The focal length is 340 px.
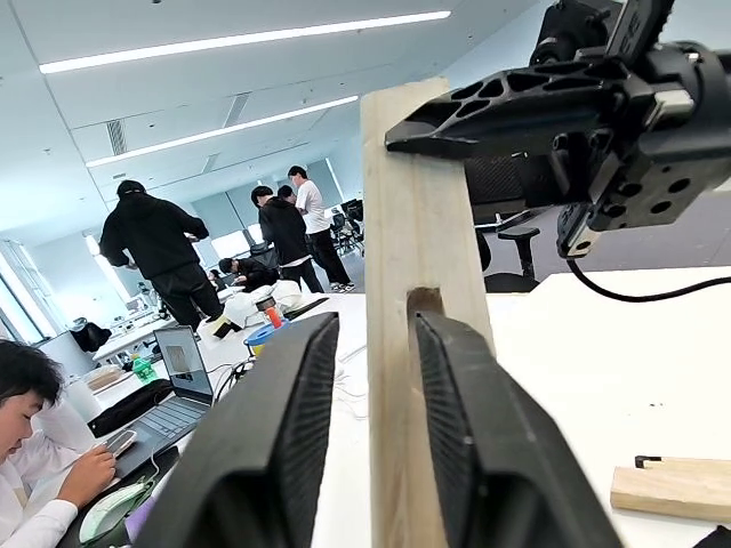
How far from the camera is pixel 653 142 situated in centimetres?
14.1

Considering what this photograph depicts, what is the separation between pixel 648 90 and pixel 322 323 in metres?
0.158

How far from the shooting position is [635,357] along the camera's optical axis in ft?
1.621

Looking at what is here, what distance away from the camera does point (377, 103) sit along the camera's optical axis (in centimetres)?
13.3

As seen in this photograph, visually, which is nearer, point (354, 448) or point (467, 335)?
point (467, 335)

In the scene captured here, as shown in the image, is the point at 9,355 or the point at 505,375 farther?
the point at 9,355

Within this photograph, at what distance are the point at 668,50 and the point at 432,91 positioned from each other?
4.07 inches

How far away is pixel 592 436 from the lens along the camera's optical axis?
408 millimetres

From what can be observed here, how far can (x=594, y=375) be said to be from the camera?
498 millimetres

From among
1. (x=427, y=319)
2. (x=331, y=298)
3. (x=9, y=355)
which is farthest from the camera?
(x=331, y=298)

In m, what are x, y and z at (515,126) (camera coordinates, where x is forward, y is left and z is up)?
(0.134, -0.055, 0.067)

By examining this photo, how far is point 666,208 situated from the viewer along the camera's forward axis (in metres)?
0.164

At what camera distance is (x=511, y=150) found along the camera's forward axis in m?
0.140

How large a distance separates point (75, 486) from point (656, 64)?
1064 mm

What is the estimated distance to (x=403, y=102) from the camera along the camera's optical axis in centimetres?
13.4

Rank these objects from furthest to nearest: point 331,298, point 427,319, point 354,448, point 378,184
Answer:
point 331,298, point 354,448, point 378,184, point 427,319

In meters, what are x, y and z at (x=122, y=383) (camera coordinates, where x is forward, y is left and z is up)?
(1.565, 1.131, -0.382)

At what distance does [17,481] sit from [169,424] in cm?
35.3

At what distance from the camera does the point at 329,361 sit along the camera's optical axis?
9.3cm

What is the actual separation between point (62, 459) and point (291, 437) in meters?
1.268

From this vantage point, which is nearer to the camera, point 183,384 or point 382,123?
point 382,123

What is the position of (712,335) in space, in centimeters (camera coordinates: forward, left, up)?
(47.4, -46.9, -5.0)

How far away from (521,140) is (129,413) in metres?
1.328
